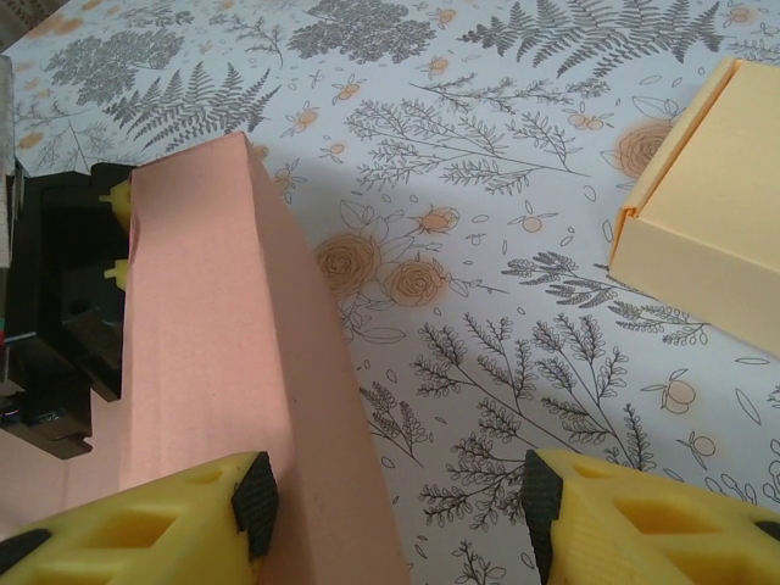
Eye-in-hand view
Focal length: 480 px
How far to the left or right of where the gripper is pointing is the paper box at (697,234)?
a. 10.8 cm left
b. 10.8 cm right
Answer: b
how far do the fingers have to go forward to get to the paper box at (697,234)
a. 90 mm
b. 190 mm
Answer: a
